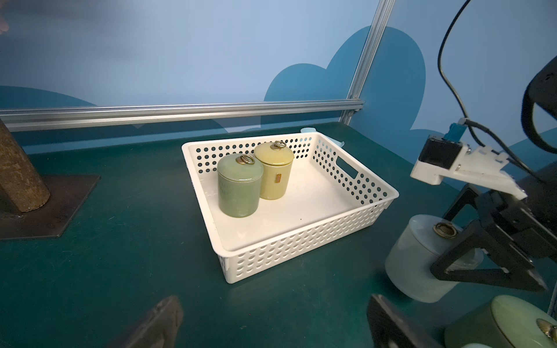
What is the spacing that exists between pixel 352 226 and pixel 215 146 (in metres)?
0.303

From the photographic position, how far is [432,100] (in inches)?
23.53

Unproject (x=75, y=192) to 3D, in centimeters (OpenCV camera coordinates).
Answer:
(-34.3, 0.4, 33.6)

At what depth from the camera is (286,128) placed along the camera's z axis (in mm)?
698

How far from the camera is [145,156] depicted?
445mm

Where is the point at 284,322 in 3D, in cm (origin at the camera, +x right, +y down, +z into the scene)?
(1.2, 15.6, 24.5)

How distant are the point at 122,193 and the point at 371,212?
0.447m

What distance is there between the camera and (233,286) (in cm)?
26.6

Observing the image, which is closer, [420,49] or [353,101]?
[420,49]

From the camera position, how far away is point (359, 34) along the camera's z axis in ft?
2.198

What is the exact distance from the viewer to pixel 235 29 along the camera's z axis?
1.574 ft

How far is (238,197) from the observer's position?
32.5 centimetres

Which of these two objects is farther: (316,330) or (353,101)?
(353,101)

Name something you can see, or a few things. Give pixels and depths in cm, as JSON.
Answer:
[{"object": "basket", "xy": [286, 253], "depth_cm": 28.6}, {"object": "pale-blue tea canister", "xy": [416, 259], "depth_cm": 24.3}]

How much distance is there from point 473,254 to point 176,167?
1.652 feet

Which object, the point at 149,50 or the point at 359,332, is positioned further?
the point at 149,50

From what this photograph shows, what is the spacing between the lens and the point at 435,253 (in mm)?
227

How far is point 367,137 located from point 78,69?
873mm
